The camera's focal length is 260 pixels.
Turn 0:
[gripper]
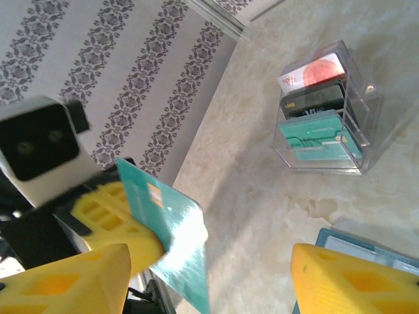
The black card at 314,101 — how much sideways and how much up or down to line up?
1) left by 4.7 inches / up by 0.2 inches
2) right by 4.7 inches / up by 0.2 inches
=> 2
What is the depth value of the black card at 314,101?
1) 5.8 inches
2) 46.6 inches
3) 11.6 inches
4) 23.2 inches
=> 3
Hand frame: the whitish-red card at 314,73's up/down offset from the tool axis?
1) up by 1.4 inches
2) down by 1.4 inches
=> 1
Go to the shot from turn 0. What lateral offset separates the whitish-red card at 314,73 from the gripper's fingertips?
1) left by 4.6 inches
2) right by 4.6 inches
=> 2
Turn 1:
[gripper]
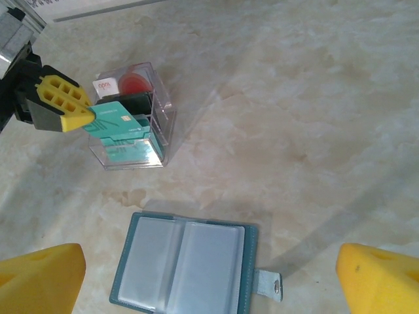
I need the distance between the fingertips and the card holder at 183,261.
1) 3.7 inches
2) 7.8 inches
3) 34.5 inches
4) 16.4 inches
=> 2
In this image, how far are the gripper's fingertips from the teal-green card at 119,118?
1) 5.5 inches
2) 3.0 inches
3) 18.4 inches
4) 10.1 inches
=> 4
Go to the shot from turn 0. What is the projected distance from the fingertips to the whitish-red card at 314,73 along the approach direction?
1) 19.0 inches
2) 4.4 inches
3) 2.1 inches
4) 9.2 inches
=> 4
